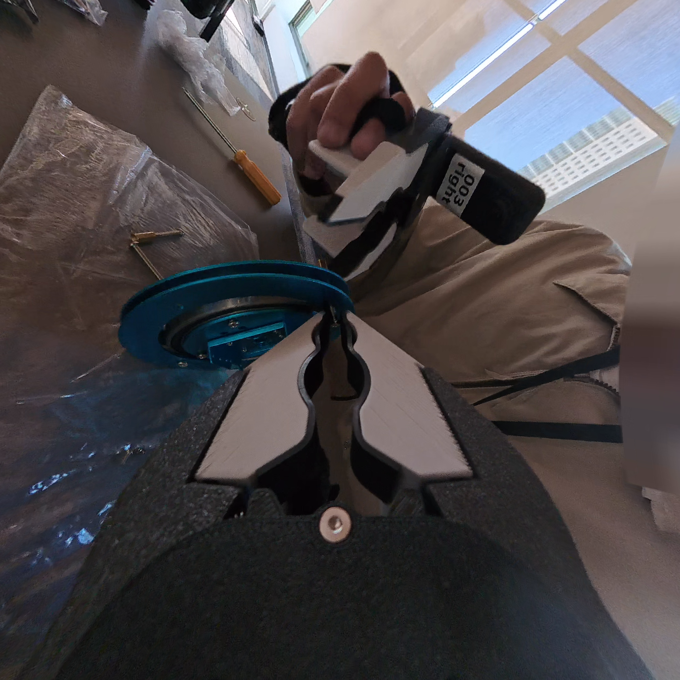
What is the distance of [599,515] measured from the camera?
0.21 metres

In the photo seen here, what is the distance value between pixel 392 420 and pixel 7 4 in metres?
0.36

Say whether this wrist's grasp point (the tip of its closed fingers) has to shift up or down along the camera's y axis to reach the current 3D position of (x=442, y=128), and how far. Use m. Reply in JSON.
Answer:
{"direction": "up", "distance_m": 0.117}

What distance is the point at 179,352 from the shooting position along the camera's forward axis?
153 mm

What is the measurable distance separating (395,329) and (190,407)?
0.765ft

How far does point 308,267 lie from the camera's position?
12.5cm

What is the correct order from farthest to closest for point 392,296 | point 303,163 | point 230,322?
point 392,296
point 303,163
point 230,322

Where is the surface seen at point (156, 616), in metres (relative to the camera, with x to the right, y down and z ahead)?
(-0.027, 0.040, 0.041)

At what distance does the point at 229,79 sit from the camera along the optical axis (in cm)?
44.1

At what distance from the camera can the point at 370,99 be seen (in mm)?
168

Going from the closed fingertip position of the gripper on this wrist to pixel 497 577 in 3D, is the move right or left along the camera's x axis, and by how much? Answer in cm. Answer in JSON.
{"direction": "right", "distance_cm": 2.5}

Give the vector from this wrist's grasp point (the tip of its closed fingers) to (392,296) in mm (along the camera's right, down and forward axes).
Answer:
(68, -43, 219)

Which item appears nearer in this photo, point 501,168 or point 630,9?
point 501,168

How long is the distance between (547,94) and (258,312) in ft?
8.47

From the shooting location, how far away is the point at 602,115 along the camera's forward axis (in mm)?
1589

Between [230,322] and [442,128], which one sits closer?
[230,322]

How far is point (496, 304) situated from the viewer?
294 mm

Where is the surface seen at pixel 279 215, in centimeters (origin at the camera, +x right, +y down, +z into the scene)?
(-8.1, -16.9, 38.7)

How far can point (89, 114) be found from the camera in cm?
20.7

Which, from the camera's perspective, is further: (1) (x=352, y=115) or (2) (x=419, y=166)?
(2) (x=419, y=166)

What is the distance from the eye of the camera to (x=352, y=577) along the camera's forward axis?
0.04m

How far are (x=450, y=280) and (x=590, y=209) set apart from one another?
1.82 meters

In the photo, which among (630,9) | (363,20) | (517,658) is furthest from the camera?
(363,20)

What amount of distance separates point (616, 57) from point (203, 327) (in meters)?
2.65

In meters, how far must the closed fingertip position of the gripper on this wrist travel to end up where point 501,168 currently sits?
0.17

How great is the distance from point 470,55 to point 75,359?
306.6cm

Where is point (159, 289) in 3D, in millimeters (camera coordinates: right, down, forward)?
(-71, -20, 113)
